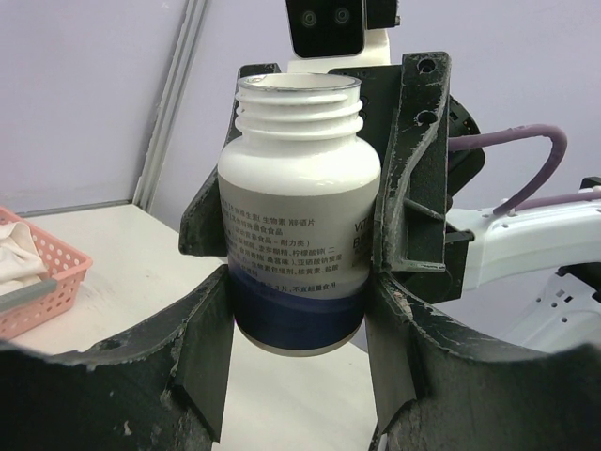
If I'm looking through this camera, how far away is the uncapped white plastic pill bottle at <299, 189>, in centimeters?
9.5
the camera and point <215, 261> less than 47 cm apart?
no
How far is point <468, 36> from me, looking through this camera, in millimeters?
617
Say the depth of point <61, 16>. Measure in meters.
0.590
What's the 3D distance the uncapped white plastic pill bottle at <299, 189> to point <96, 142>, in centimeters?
81.4
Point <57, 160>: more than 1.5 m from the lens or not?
no
